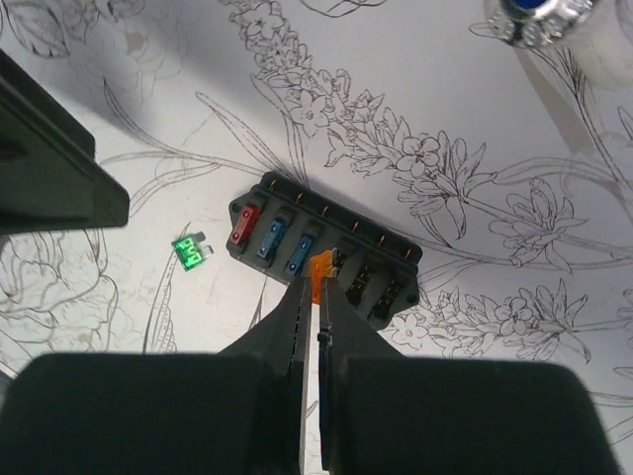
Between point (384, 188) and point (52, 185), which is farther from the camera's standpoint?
point (384, 188)

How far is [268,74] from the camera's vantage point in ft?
0.678

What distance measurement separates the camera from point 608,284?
7.90 inches

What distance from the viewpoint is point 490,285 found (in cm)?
20.9

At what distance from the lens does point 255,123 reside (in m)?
0.212

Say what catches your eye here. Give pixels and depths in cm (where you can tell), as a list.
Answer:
- orange fuse (318, 266): 14.6 cm
- fuse box (324, 247)
- green fuse (191, 253): 22.6 cm

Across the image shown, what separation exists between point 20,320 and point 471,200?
0.289 meters

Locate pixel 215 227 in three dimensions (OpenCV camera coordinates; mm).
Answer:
(-60, -7, 224)

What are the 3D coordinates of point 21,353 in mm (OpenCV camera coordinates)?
(-199, 76, 256)

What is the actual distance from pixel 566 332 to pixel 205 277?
0.668 feet

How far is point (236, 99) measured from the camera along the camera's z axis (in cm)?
21.1

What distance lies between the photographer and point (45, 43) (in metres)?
0.220

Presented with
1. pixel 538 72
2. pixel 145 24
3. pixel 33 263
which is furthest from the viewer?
pixel 33 263

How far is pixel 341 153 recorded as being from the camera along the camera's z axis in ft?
0.683

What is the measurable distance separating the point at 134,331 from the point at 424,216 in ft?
0.620

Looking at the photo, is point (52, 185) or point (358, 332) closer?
point (358, 332)

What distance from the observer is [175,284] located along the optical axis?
0.764 ft

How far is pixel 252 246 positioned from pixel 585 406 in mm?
172
